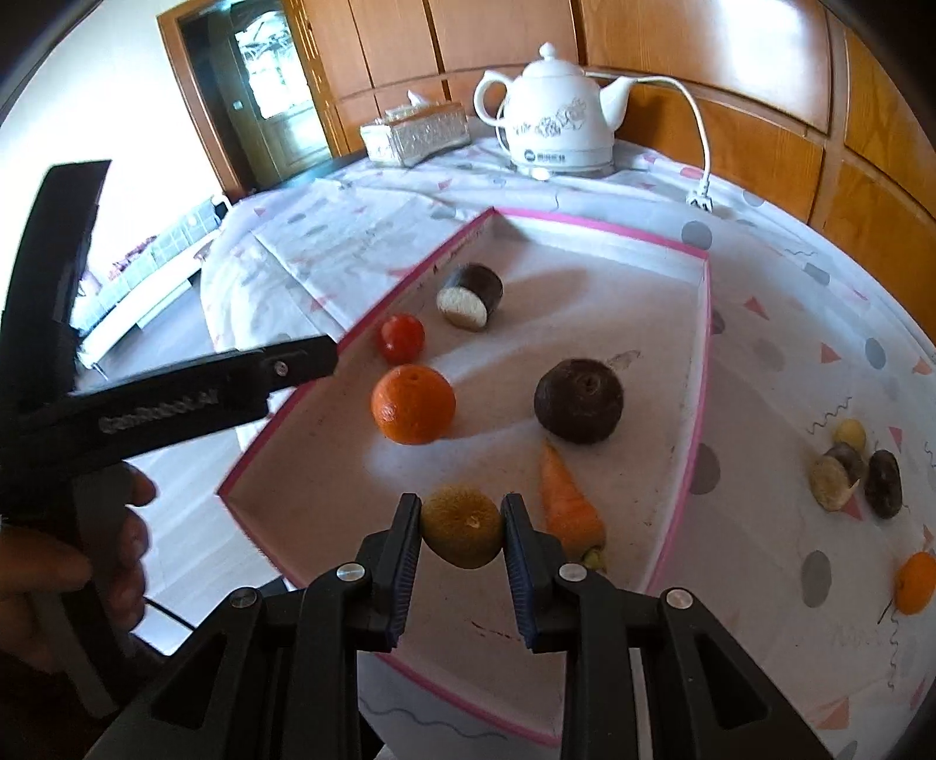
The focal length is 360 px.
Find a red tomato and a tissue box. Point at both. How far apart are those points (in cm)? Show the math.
Red tomato: pixel (401, 338), depth ≈ 19.9 cm
Tissue box: pixel (416, 133), depth ≈ 47.4 cm
Gap across the image ≈ 42.6 cm
Depth gap = 47.4 - 19.9 = 27.5 cm
Straight-line distance = √(gap across the image² + depth gap²) = √(42.6² + 27.5²) = 50.7 cm
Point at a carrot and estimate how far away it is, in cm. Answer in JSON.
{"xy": [566, 503], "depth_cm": 13.4}
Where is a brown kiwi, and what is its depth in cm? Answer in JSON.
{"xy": [461, 527], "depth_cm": 10.0}
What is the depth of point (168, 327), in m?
1.516
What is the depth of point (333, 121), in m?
1.055
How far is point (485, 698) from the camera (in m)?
0.105
